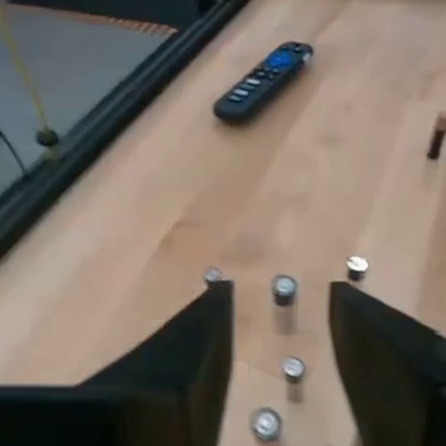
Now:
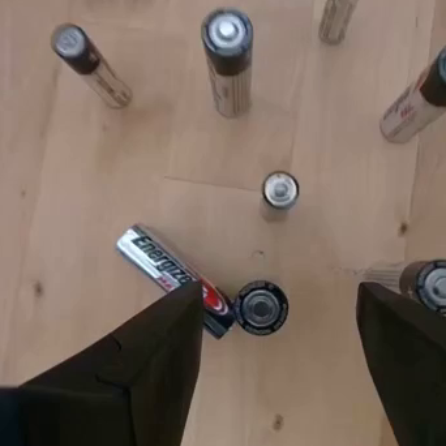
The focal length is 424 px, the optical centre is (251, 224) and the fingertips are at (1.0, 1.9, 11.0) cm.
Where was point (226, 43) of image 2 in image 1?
[283, 290]
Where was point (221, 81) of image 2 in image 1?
[278, 309]
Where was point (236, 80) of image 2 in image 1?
[286, 309]
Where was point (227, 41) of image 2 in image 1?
[284, 289]
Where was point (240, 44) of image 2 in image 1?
[290, 291]
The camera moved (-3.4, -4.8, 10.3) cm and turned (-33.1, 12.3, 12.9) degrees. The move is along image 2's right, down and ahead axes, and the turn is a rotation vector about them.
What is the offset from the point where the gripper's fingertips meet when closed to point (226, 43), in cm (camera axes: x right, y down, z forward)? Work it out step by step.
Same point in image 1: (283, 290)
Lens distortion: small
Corrected for the turn = (283, 290) rotated by (33.1, -12.3, -12.9) degrees = (174, 35)
Shift in x = 174 − 226 = -52 px
Pixels from centre = 174 − 251 = -77 px
Depth = (focal length × move right − pixels from centre × move ahead) ÷ shift = (424 × (-3.4) − (-77) × 10.3) ÷ (-52) = (-1441.6 − (-793.1)) ÷ (-52) = -648.5 ÷ (-52) = 12.5 cm
Right of the camera = (x − centre x) × depth ÷ focal length = (226 − 251) × 12.5 ÷ 424 = -0.7 cm
Down from the camera = (y − centre y) × depth ÷ focal length = (43 − 224) × 12.5 ÷ 424 = -5.3 cm
Offset = (right, down, depth) − fingertips = (-0.7, -5.3, 12.5) − (1.0, 1.9, 11.0) = (-1.7, -7.2, 1.5) cm
Between the fingers? no
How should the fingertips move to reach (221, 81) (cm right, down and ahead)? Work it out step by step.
Same point in image 1: (278, 309)
Lens distortion: small
Corrected for the turn = (278, 309) rotated by (33.1, -12.3, -12.9) degrees = (173, 58)
Shift in x = 173 − 221 = -48 px
Pixels from centre = 173 − 251 = -78 px
Depth = (focal length × move right − pixels from centre × move ahead) ÷ shift = (424 × (-3.4) − (-78) × 10.3) ÷ (-48) = (-1441.6 − (-803.4)) ÷ (-48) = -638.2 ÷ (-48) = 13.3 cm
Right of the camera = (x − centre x) × depth ÷ focal length = (221 − 251) × 13.3 ÷ 424 = -0.9 cm
Down from the camera = (y − centre y) × depth ÷ focal length = (81 − 224) × 13.3 ÷ 424 = -4.5 cm
Offset = (right, down, depth) − fingertips = (-0.9, -4.5, 13.3) − (1.0, 1.9, 11.0) = (-1.9, -6.4, 2.3) cm
Between the fingers? no
